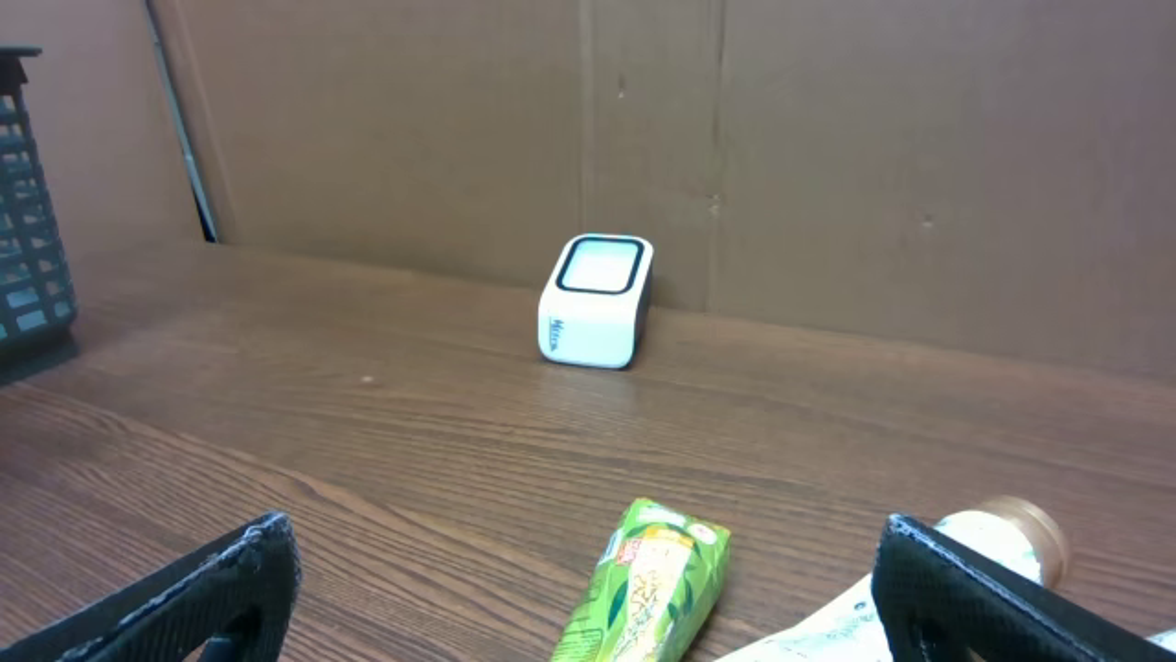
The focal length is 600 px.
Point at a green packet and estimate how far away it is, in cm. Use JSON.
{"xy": [655, 587], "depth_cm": 26.4}
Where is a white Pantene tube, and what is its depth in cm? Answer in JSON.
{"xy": [1006, 530], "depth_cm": 28.3}
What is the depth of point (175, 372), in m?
0.56
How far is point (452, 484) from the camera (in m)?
0.40
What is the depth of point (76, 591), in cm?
32.5
